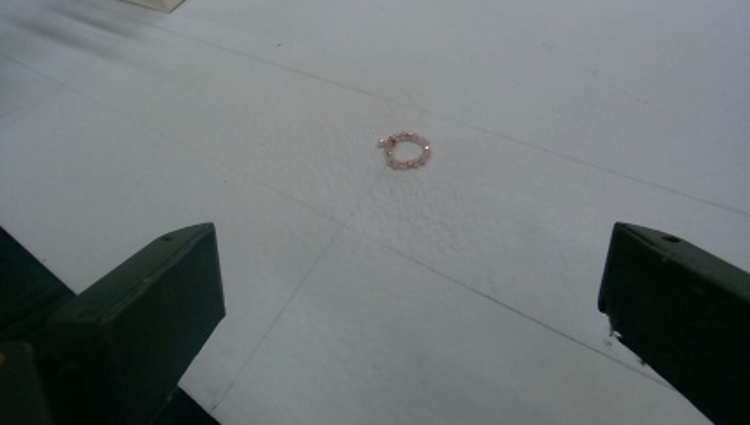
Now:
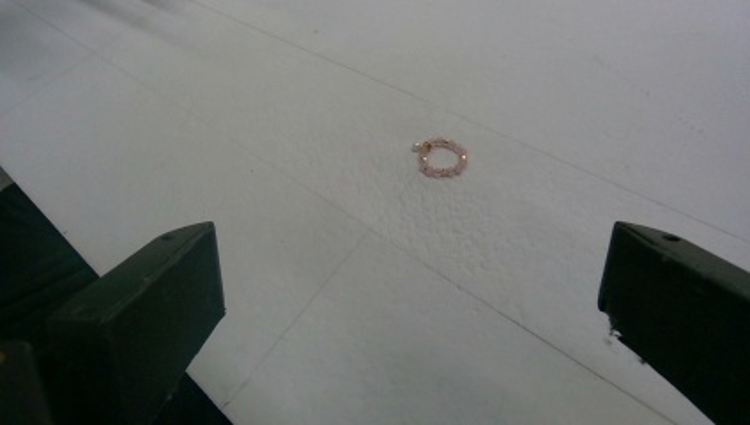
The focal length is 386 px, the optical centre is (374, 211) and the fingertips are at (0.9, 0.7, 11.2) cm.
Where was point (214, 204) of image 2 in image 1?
[191, 217]
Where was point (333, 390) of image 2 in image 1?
[318, 381]
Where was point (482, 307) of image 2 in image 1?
[454, 286]
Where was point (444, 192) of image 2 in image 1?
[411, 182]
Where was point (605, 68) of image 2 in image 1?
[554, 53]
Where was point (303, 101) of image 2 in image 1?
[270, 111]
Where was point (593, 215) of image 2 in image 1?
[553, 189]
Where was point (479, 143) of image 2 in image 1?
[440, 133]
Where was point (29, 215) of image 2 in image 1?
[10, 251]
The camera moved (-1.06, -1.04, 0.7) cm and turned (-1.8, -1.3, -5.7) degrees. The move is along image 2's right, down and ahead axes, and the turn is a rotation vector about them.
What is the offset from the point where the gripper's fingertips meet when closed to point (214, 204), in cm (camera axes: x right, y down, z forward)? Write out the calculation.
Same point in image 1: (191, 217)
Lens distortion: small
Corrected for the turn = (191, 217) rotated by (1.8, 1.3, 5.7) degrees = (202, 187)
Shift in y = 187 − 204 = -17 px
Pixels from centre = 187 − 211 = -24 px
Depth = (focal length × move down − pixels from centre × move ahead) ÷ shift = (386 × (-1.04) − (-24) × 0.7) ÷ (-17) = (-401.44 − (-16.8)) ÷ (-17) = -384.64 ÷ (-17) = 22.6 cm
Right of the camera = (x − centre x) × depth ÷ focal length = (214 − 374) × 22.6 ÷ 386 = -9.4 cm
Down from the camera = (y − centre y) × depth ÷ focal length = (204 − 211) × 22.6 ÷ 386 = -0.4 cm
From the fingertips = (right, down, depth) − fingertips = (-9.4, -0.4, 22.6) − (0.9, 0.7, 11.2) = (-10.3, -1.1, 11.4) cm
Between the fingers? no
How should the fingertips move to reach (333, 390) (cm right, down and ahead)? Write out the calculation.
Same point in image 1: (318, 381)
Lens distortion: small
Corrected for the turn = (318, 381) rotated by (1.8, 1.3, 5.7) degrees = (312, 360)
Shift in y = 360 − 390 = -30 px
Pixels from centre = 360 − 211 = 149 px
Depth = (focal length × move down − pixels from centre × move ahead) ÷ shift = (386 × (-1.04) − 149 × 0.7) ÷ (-30) = (-401.44 − 104.3) ÷ (-30) = -505.74 ÷ (-30) = 16.9 cm
Right of the camera = (x − centre x) × depth ÷ focal length = (333 − 374) × 16.9 ÷ 386 = -1.8 cm
Down from the camera = (y − centre y) × depth ÷ focal length = (390 − 211) × 16.9 ÷ 386 = 7.8 cm
From the fingertips = (right, down, depth) − fingertips = (-1.8, 7.8, 16.9) − (0.9, 0.7, 11.2) = (-2.7, 7.1, 5.7) cm
Between the fingers? no
